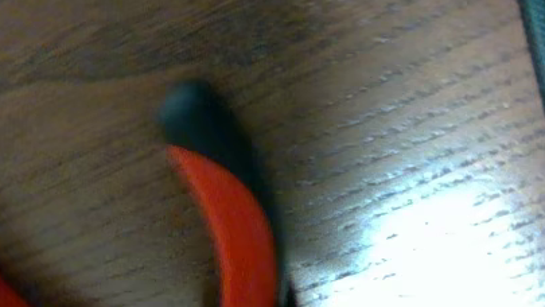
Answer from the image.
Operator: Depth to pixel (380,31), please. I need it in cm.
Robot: 7.8 centimeters
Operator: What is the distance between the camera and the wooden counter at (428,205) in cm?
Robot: 8.7 centimeters
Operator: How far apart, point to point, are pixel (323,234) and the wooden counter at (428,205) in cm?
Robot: 2.1 centimeters
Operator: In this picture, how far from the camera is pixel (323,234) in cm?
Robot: 8.9 centimeters
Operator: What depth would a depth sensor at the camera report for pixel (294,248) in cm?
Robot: 9.0 centimeters
